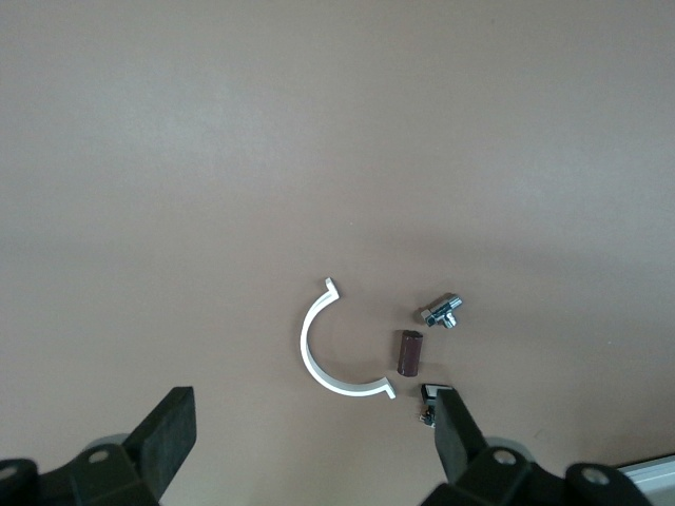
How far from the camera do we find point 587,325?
1.981 feet

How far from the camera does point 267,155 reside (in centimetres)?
55.0

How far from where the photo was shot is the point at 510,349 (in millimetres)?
609

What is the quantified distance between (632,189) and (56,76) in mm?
791

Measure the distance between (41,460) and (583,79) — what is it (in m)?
0.96

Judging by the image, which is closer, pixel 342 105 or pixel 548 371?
pixel 342 105

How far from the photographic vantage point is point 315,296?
1.929ft

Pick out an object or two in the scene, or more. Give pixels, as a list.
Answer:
- white half-ring [320, 373]

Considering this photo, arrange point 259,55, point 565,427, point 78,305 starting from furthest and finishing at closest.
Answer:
point 565,427
point 78,305
point 259,55

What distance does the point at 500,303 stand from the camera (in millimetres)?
595

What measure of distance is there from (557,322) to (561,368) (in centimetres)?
7.5

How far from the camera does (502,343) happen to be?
0.61 m

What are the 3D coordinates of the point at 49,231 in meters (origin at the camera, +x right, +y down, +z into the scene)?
(-0.406, -0.036, 0.564)

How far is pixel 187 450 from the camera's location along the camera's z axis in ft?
0.47

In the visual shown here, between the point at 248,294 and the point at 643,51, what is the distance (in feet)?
2.05

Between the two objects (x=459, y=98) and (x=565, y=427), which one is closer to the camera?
(x=459, y=98)

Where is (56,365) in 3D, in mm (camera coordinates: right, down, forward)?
(-421, 160, 600)

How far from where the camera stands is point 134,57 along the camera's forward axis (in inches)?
20.64
